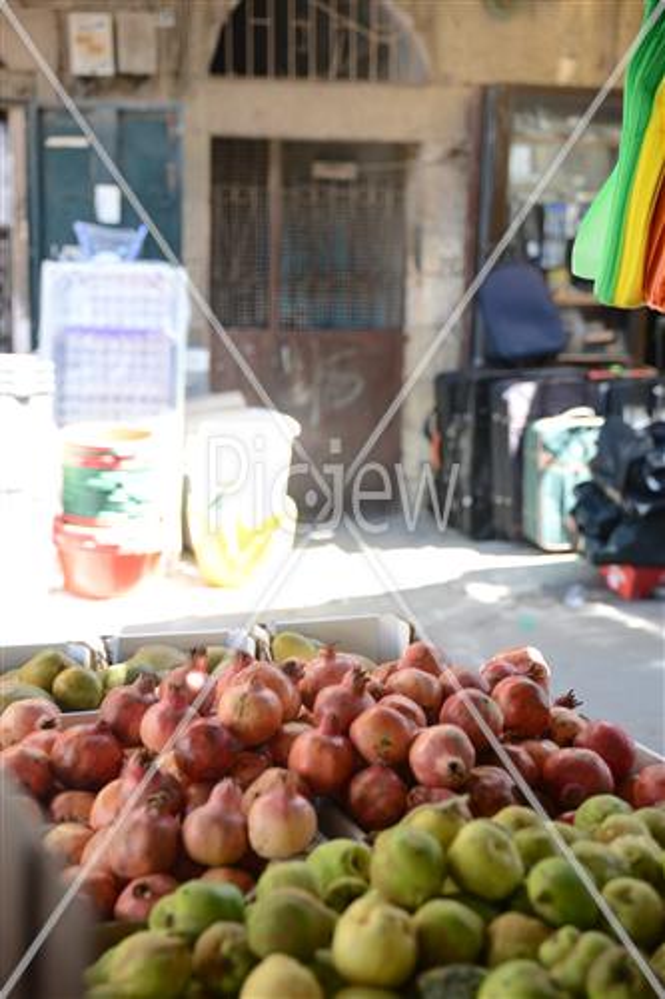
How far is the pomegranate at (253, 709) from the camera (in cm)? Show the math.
Endpoints: (216, 713), (283, 713)
True span ≈ 8.9 cm
Span in pixels = 283 - 216 = 67 px
Focal length ≈ 1270 px
Depth = focal length · true span / span in pixels = 1270 · 8.9 / 67 = 168.7 cm
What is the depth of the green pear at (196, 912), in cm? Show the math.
Endpoints: (147, 927), (243, 894)
True span ≈ 10.4 cm
Span in pixels = √((243 - 147)² + (927 - 894)²) = 102 px
Depth = focal length · true span / span in pixels = 1270 · 10.4 / 102 = 129.5 cm
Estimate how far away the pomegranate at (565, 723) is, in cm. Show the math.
Endpoints: (562, 706), (562, 747)
True span ≈ 5.9 cm
Span in pixels = 747 - 706 = 41 px
Depth = focal length · true span / span in pixels = 1270 · 5.9 / 41 = 182.8 cm
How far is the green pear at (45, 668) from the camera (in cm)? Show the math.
Endpoints: (56, 650), (28, 685)
True span ≈ 7.3 cm
Span in pixels = √((56 - 28)² + (685 - 650)²) = 45 px
Depth = focal length · true span / span in pixels = 1270 · 7.3 / 45 = 206.0 cm
